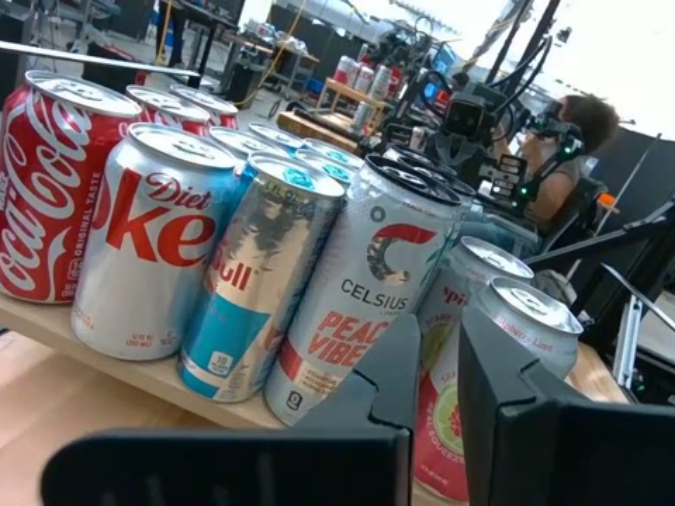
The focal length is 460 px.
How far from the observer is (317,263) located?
24.5cm

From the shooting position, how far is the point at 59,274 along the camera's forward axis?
27.1 cm

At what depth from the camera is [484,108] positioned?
0.56m

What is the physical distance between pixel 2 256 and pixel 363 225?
0.20 metres

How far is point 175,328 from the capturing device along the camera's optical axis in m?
0.26

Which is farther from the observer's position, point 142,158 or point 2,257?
point 2,257

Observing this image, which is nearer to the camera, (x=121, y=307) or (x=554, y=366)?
(x=554, y=366)

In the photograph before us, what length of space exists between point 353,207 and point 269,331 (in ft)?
0.27

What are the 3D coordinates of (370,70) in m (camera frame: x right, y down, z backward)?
(0.174, -0.935, -2.336)

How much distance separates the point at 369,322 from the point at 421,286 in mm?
33

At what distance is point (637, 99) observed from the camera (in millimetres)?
4275

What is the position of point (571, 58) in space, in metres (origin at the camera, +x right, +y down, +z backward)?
(2.454, -2.044, -4.555)

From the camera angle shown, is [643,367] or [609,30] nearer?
[643,367]

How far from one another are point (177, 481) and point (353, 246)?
190mm

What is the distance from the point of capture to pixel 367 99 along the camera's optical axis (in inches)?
85.29

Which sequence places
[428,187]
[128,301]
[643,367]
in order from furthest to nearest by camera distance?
[643,367], [128,301], [428,187]

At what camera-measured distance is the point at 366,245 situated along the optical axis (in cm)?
22.1

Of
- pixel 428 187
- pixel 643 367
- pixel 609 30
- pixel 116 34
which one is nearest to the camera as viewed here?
pixel 428 187

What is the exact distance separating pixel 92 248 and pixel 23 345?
120 mm

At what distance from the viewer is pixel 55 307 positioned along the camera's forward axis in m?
0.28

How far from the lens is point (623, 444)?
3.9 centimetres

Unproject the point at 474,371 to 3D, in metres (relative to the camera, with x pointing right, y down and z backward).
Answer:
(0.025, 0.022, -0.081)

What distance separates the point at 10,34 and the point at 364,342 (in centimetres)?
366.4
